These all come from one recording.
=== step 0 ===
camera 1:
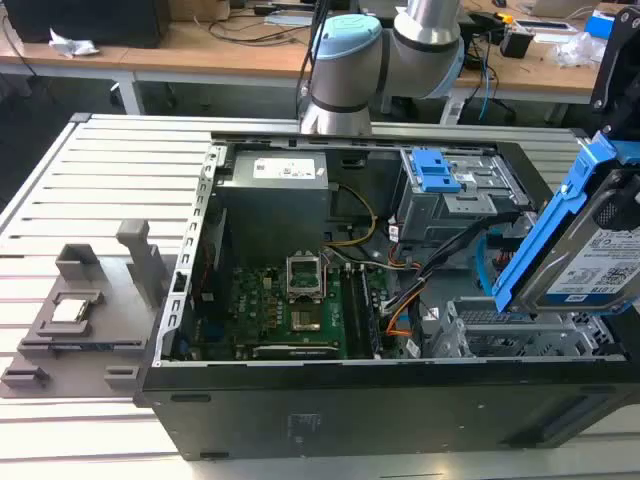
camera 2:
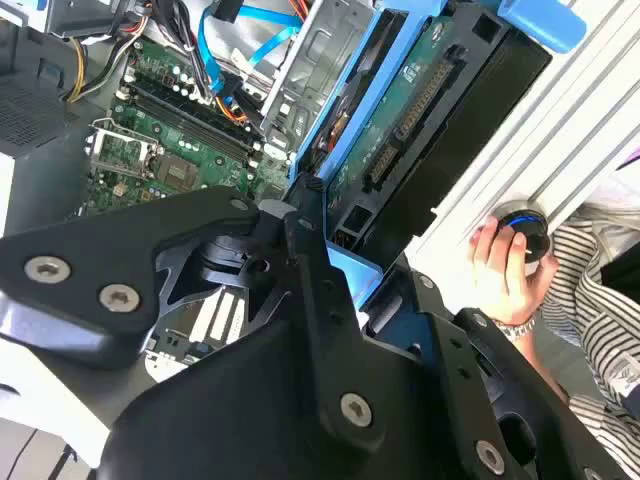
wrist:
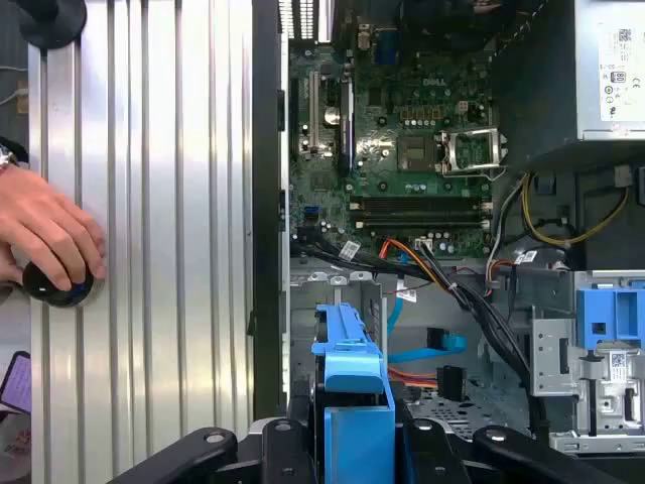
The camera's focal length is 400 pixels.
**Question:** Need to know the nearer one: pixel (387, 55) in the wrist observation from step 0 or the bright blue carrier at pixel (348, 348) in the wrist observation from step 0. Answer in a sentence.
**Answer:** Comparing how far pixel (387, 55) in the wrist observation from step 0 and the bright blue carrier at pixel (348, 348) in the wrist observation from step 0 are from the camera, the nearer is the bright blue carrier at pixel (348, 348) in the wrist observation from step 0.

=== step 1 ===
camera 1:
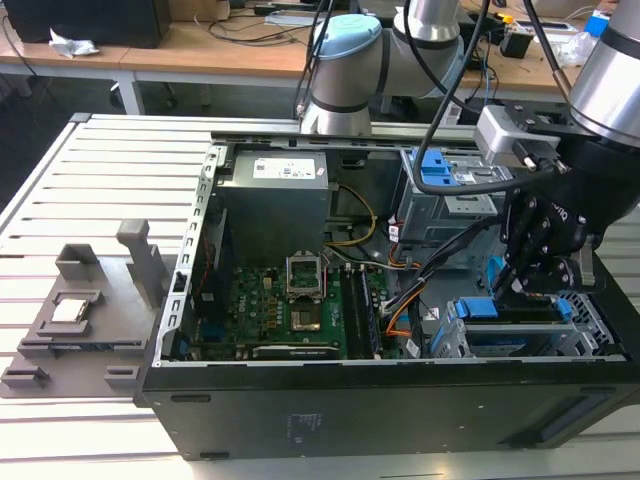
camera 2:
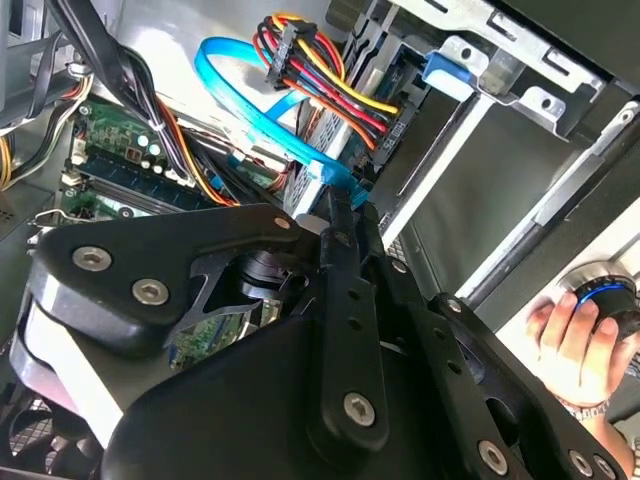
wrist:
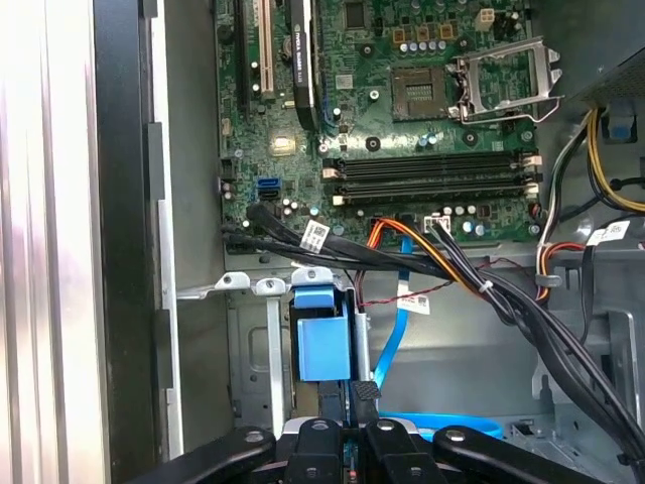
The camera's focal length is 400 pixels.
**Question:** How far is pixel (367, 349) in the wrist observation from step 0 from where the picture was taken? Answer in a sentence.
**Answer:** The camera sees pixel (367, 349) in the wrist observation from step 0 at a depth of 13.6cm.

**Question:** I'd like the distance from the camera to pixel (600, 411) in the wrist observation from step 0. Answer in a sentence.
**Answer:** The z-distance from the camera to pixel (600, 411) in the wrist observation from step 0 is 31.1cm.

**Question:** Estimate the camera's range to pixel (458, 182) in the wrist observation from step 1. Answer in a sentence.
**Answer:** Pixel (458, 182) in the wrist observation from step 1 sits 29.6cm from the camera.

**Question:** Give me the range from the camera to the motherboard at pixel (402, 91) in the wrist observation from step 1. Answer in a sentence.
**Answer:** The scene depth at the motherboard at pixel (402, 91) in the wrist observation from step 1 is 30.9cm.

